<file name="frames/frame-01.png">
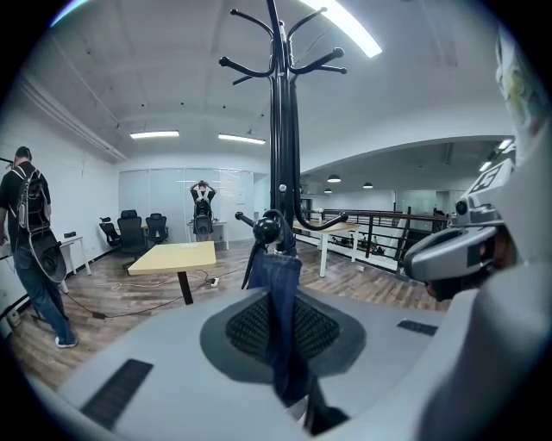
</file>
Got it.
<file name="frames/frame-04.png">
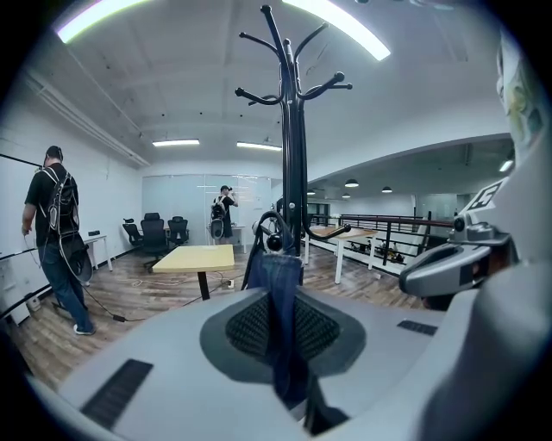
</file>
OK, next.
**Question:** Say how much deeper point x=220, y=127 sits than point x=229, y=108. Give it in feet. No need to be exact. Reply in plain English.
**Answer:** Point x=220, y=127 sits deeper in the scene than point x=229, y=108, by 2 feet.

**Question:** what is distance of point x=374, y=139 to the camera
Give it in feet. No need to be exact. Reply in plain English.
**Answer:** In camera coordinates, point x=374, y=139 has a depth of 6 feet.

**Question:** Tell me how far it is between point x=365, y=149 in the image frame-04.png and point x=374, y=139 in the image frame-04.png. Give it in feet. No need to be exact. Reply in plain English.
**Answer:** The vector from point x=365, y=149 in the image frame-04.png to point x=374, y=139 in the image frame-04.png has a length of 1 foot.

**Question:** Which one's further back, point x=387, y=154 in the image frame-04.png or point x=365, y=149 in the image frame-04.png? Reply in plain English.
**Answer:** Of point x=387, y=154 in the image frame-04.png and point x=365, y=149 in the image frame-04.png, the one with the larger depth is point x=365, y=149 in the image frame-04.png.

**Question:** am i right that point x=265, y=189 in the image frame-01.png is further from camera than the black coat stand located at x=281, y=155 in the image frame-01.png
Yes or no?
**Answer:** yes

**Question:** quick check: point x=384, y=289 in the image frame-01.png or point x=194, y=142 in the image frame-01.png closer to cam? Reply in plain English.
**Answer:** Between point x=384, y=289 in the image frame-01.png and point x=194, y=142 in the image frame-01.png, the lens is nearest to point x=384, y=289 in the image frame-01.png.

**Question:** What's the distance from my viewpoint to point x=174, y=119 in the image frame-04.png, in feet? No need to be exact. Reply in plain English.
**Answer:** Measured from the camera, point x=174, y=119 in the image frame-04.png is 8 feet away.

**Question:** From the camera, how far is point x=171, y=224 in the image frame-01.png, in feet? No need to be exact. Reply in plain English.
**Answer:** Point x=171, y=224 in the image frame-01.png sits 10 feet from the camera.

